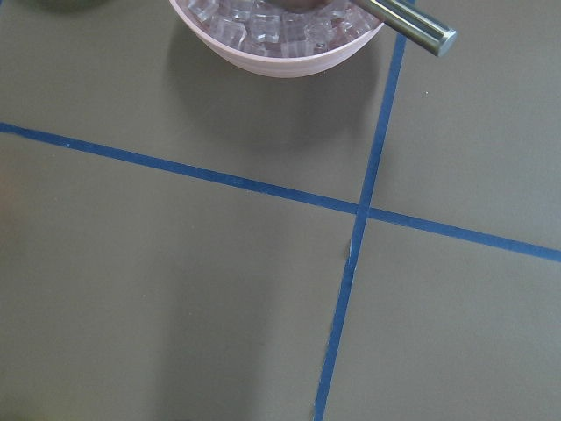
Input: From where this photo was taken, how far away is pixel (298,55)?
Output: 0.344 m.
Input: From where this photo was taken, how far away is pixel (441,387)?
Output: 0.367 m.
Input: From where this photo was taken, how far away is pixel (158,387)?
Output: 0.372 m.
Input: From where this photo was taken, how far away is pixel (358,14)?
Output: 0.336 m.
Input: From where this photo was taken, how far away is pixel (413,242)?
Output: 0.380 m.
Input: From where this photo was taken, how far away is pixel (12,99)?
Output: 0.404 m.
